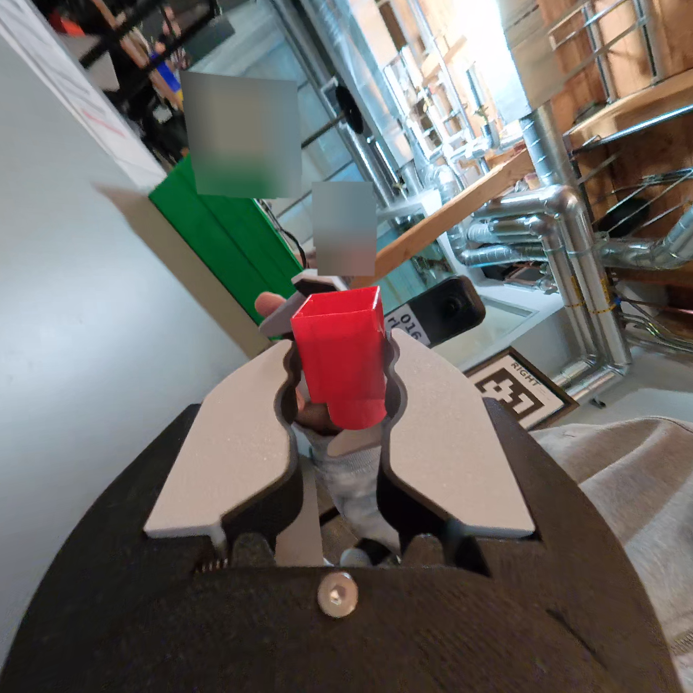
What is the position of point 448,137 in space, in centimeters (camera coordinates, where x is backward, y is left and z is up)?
(-417.3, -120.0, 244.1)

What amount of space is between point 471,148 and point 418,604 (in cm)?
367.2

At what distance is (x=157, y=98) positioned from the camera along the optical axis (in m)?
3.105

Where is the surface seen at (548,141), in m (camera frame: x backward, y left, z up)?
(-2.457, -1.394, 1.406)

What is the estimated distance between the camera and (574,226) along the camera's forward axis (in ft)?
7.833

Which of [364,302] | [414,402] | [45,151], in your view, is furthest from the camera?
[45,151]

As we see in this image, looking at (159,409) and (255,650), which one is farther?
(159,409)

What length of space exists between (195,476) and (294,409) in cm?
4.1

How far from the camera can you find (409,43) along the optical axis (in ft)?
13.949

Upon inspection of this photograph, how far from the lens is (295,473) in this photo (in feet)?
0.237

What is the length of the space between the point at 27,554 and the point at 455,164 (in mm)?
4719

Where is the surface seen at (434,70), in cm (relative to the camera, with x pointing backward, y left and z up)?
(-384.6, -93.5, 295.2)

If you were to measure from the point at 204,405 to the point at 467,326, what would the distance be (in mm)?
231

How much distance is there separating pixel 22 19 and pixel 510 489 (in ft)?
2.255

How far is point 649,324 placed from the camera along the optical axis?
284.4cm

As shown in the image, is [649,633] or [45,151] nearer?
[649,633]

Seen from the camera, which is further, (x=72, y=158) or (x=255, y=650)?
(x=72, y=158)

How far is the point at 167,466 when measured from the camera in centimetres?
7.2

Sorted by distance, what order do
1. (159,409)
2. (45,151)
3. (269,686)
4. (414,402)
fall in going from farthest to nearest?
1. (45,151)
2. (159,409)
3. (414,402)
4. (269,686)

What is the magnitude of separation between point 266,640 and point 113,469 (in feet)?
0.408

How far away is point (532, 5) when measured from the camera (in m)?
2.151

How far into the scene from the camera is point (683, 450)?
1.016ft

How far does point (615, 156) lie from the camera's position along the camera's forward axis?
2.655 meters
